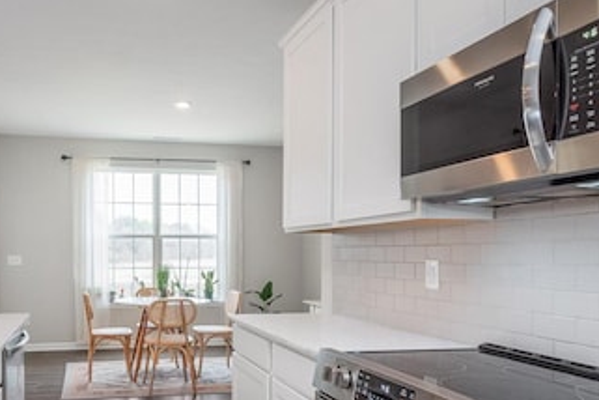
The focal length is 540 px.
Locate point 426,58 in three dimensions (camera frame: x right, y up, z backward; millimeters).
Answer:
(377, 437, -1884)

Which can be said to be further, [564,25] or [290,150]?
[290,150]

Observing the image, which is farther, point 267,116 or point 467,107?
point 267,116

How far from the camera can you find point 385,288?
8.74ft

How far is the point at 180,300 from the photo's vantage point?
4455mm

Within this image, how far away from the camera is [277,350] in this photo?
2.22 metres

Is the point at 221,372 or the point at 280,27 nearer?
the point at 280,27

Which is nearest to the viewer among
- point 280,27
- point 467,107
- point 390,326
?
point 467,107

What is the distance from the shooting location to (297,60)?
9.26ft

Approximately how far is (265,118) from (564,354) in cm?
419

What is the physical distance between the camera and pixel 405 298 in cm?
249

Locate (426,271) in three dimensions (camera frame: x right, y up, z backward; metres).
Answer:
(0.50, -0.30, -2.38)

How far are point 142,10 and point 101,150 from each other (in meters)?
3.65

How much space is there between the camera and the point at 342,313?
118 inches

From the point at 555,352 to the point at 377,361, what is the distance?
0.54 metres

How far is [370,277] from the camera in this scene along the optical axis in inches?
110

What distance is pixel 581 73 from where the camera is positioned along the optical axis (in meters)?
1.31

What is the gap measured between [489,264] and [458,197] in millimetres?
374

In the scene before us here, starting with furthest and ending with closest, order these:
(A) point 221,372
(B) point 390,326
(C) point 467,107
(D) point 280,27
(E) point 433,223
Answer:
(A) point 221,372 > (D) point 280,27 > (B) point 390,326 > (E) point 433,223 > (C) point 467,107

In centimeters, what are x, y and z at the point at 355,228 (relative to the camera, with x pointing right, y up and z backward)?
(24, -14, -264)

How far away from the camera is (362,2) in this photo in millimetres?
2234

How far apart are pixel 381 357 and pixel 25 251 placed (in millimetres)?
5305

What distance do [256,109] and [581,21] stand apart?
403cm
